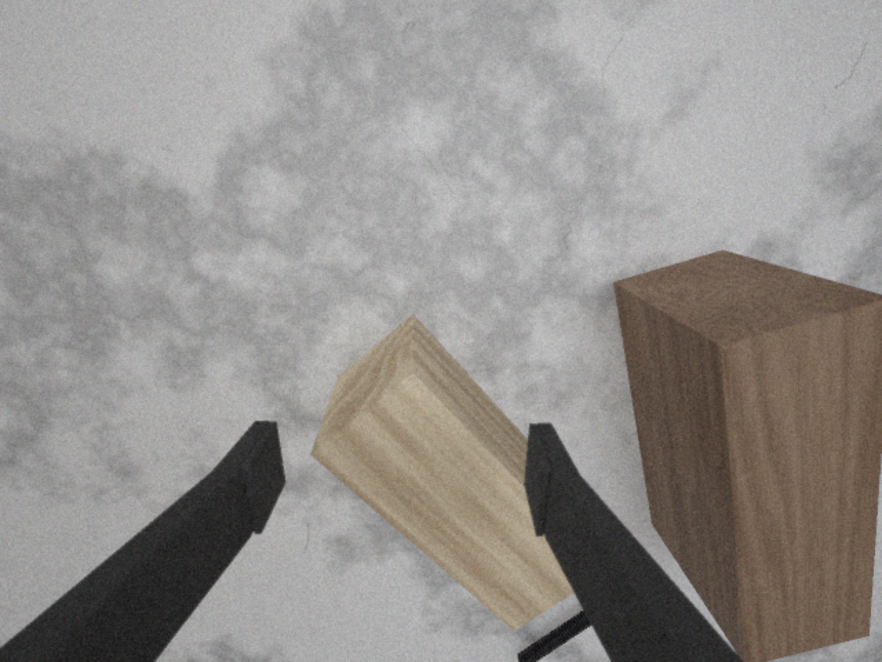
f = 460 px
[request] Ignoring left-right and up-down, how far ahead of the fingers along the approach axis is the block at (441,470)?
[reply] 0.7 inches
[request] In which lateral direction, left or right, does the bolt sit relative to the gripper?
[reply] Right
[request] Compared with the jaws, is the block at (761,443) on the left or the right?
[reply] Right
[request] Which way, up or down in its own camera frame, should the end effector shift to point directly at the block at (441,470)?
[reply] Down
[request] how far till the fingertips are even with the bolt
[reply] 2.5 inches
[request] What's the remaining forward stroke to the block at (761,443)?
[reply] 0.4 inches
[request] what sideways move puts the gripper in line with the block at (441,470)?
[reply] 0.4 inches to the right
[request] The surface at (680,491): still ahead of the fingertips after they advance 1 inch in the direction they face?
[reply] Yes
